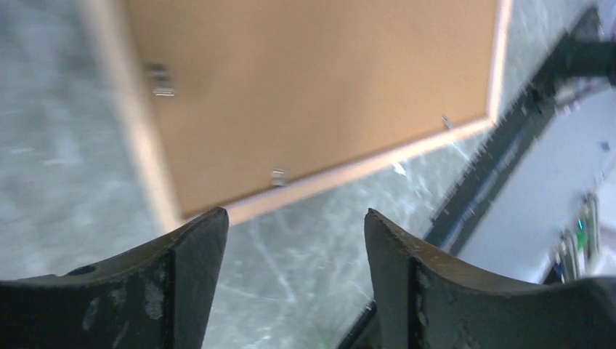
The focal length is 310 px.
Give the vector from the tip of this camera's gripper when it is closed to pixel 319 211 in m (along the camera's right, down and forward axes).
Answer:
(0.019, 0.019, 0.179)

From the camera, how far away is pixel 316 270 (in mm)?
350

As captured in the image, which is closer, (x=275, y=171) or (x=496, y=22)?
(x=275, y=171)

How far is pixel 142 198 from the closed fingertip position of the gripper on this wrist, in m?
0.142

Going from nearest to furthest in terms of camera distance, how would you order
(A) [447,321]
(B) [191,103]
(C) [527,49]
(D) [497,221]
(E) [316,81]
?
1. (A) [447,321]
2. (B) [191,103]
3. (E) [316,81]
4. (C) [527,49]
5. (D) [497,221]

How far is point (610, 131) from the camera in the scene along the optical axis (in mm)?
763

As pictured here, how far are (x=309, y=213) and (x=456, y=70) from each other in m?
0.249

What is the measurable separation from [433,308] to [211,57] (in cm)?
22.3

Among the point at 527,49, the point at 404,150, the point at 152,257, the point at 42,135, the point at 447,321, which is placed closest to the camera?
the point at 447,321

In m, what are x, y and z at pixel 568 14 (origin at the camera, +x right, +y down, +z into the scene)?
(0.419, -0.259, 0.498)

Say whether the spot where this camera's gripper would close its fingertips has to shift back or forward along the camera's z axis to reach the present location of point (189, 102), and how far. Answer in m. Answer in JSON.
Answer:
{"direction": "forward", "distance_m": 0.081}

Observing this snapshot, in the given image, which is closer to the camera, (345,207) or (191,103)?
(191,103)

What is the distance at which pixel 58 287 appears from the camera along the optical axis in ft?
0.163

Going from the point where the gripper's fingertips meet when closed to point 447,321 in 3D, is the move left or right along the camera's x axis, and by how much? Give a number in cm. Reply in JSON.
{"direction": "right", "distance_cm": 3.4}

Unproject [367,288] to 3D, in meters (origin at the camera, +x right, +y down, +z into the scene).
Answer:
(0.078, 0.146, 0.409)

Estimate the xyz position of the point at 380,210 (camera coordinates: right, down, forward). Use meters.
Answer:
(0.089, 0.041, 0.381)

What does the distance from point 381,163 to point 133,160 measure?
0.245 meters

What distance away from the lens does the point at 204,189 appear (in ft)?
0.837

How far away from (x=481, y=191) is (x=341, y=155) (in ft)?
0.975

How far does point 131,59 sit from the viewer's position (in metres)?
0.205

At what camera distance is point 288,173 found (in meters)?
0.294

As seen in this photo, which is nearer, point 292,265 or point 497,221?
point 292,265

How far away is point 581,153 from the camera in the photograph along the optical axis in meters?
0.701

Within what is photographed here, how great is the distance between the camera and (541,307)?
4.1cm

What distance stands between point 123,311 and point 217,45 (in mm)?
209

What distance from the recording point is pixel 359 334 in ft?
1.375

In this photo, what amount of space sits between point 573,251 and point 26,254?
1.108 m
